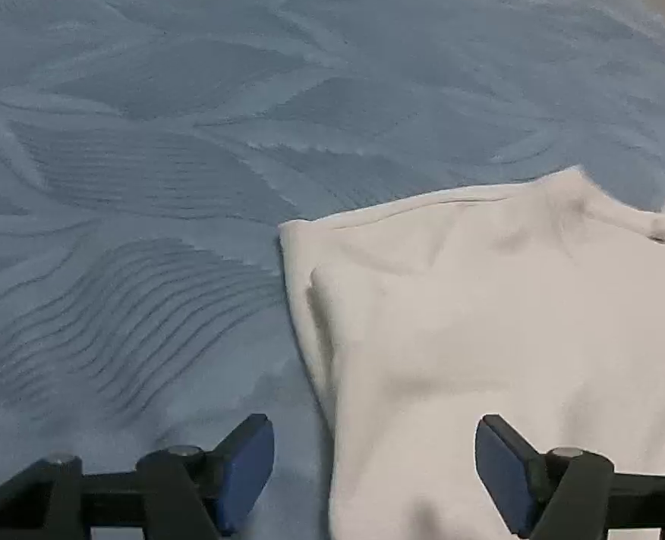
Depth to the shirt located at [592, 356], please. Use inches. 10.3
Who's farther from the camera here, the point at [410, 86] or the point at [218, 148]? point at [410, 86]
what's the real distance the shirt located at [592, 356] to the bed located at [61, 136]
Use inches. 12.2
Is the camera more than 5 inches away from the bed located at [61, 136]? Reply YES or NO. YES.
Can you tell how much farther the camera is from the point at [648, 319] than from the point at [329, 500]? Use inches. 3.8
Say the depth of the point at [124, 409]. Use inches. 8.0
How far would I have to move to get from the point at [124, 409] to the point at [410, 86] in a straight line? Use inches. 12.3
